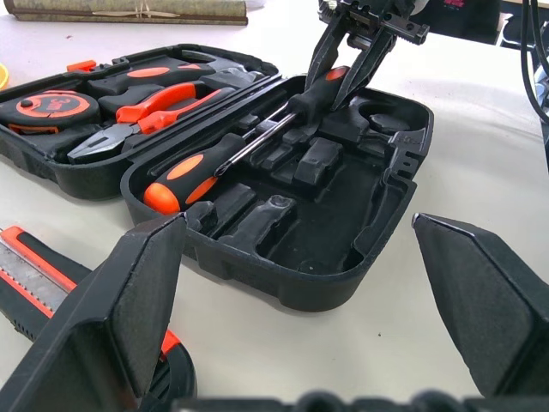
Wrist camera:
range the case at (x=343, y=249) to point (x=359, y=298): 28mm.
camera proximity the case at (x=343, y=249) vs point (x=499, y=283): Point (x=499, y=283).
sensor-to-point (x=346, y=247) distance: 184mm.
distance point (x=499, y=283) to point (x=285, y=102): 267mm.
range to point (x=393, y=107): 306mm.
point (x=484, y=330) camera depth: 71mm.
